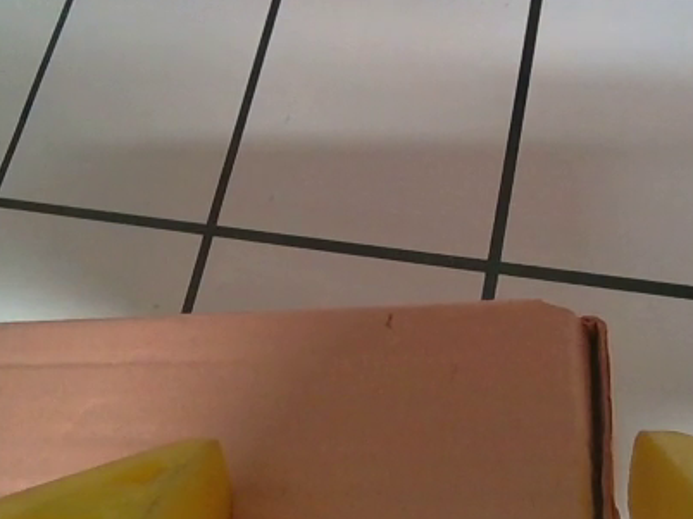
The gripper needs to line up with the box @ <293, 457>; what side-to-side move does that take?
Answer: Approximately 18 mm left.
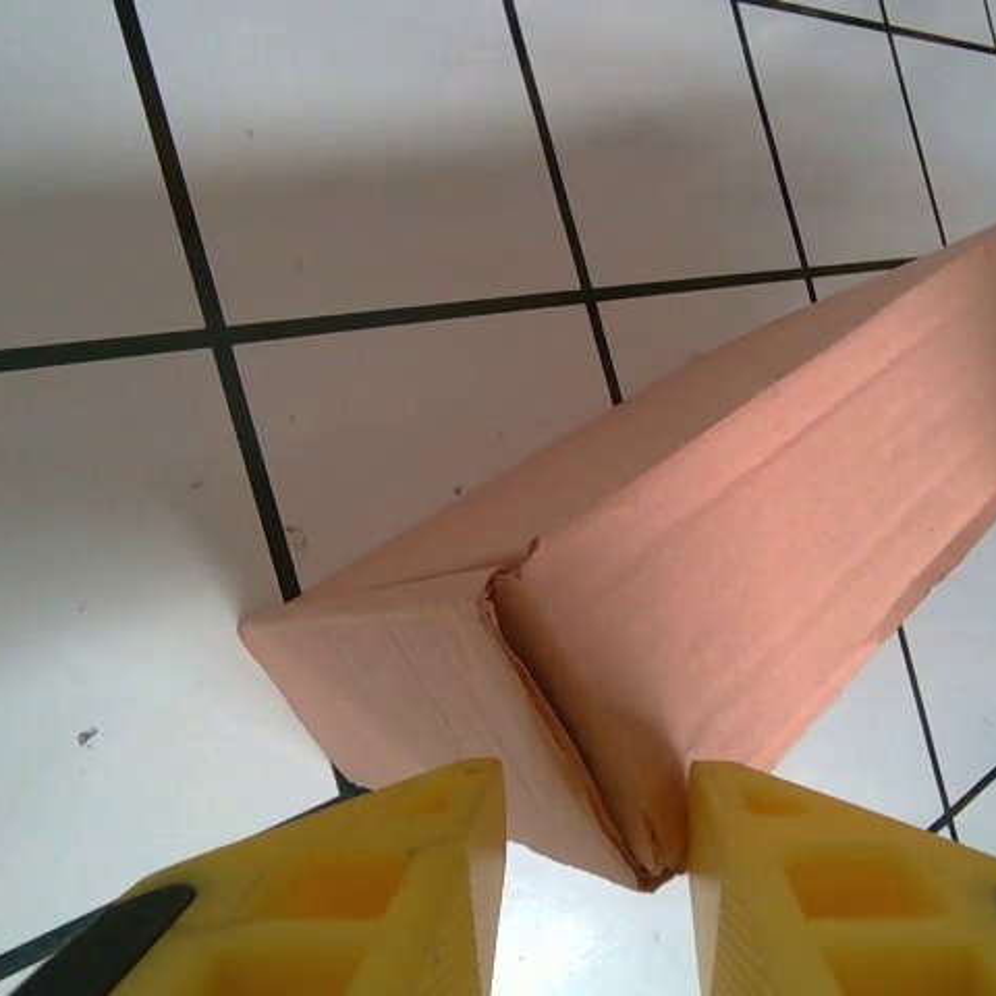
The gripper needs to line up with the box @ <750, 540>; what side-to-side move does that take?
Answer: Approximately 20 mm right.
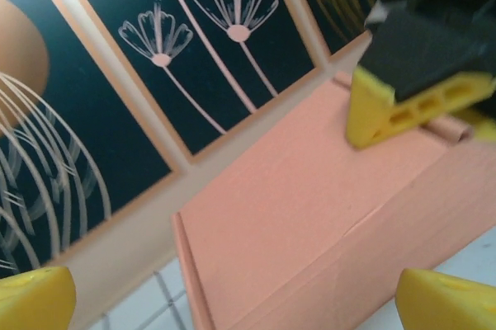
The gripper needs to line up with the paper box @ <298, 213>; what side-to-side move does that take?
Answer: Approximately 34 mm right.
